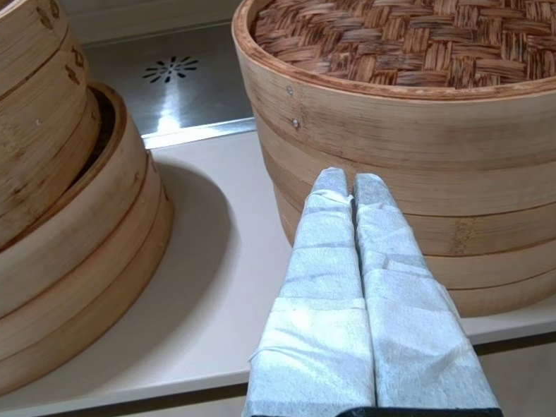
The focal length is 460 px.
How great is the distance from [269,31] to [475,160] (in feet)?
0.522

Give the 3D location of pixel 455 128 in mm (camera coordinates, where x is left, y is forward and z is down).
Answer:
(-85, 214, -38)

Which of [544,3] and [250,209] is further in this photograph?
[250,209]

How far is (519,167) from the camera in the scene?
0.220 meters

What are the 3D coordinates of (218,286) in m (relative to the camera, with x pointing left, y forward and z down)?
(0.045, 0.354, 0.060)

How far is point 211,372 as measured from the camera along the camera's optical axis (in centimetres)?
30.9

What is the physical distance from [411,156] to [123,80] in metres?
0.582

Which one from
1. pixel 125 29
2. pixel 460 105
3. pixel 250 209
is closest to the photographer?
pixel 460 105

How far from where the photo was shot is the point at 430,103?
0.687ft

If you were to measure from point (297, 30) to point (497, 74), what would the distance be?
129 mm

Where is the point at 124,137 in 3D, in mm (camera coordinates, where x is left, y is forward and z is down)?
(111, 341, -52)

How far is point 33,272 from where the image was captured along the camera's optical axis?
28.6cm

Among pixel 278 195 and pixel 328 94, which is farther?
pixel 278 195

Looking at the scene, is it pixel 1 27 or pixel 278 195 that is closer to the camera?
pixel 1 27

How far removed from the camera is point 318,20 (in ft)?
0.959

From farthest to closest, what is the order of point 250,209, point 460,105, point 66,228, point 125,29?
point 125,29
point 250,209
point 66,228
point 460,105

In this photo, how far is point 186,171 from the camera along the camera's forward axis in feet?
1.531

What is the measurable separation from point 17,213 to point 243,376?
170 millimetres

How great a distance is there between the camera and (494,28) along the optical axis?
24.7cm

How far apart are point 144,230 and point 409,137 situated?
0.717 feet

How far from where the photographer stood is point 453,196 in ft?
0.767

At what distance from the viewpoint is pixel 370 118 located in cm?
22.6

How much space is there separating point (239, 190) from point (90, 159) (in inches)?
5.51
